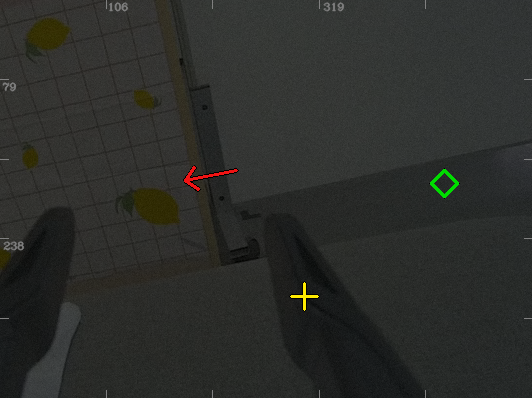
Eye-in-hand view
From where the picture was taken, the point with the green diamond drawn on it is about 126.8 centimeters away.
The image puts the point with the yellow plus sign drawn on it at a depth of 9.1 centimeters.
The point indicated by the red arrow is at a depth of 90.4 centimeters.
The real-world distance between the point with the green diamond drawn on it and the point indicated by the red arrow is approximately 67.2 centimeters.
